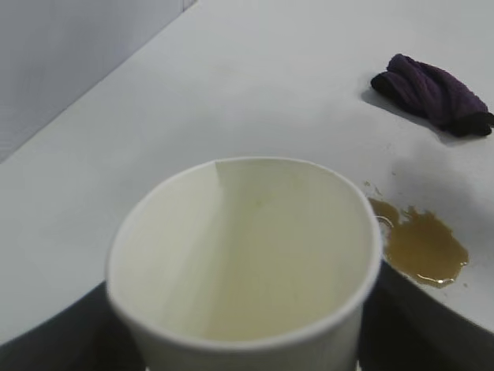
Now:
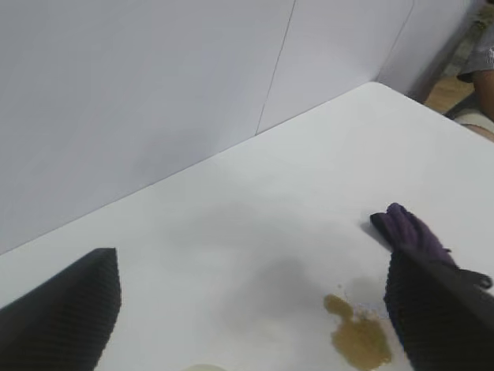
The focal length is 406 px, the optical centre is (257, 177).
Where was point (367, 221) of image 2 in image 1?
[367, 88]
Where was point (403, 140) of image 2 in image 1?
out of view
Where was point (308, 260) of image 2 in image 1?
[318, 162]
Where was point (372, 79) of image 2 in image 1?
out of view
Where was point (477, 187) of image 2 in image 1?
[471, 11]
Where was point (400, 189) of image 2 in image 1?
[390, 38]
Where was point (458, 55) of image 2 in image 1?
out of view
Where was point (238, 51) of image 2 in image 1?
out of view
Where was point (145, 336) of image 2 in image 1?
hidden
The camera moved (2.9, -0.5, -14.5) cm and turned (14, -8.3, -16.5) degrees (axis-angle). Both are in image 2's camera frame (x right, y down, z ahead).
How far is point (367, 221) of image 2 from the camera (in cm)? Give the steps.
Match in image 1: (367, 88)
Lens distortion: small
Corrected for the turn = (367, 88) rotated by (-14, 8.3, 16.5) degrees = (438, 230)
Parallax in x = 438 - 367 = 71 px
Pixels from centre = 438 - 257 = 181 px
Depth = (focal length * move right - pixels from centre * move ahead) / parallax = (406 * 2.9 - 181 * (-14.5)) / 71 = (1177.4 - (-2624.5)) / 71 = 3801.9 / 71 = 53.5 cm
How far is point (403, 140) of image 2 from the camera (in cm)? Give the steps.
Match in image 1: out of view, so can't triangulate
Estimated depth ≈ 70.1 cm
